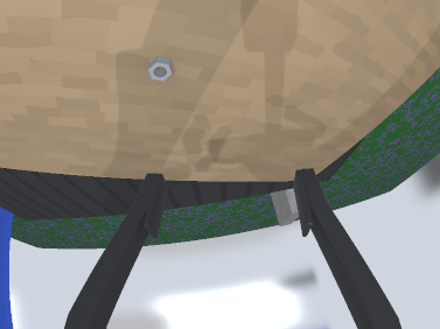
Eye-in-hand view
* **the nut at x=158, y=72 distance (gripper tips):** 102 millimeters
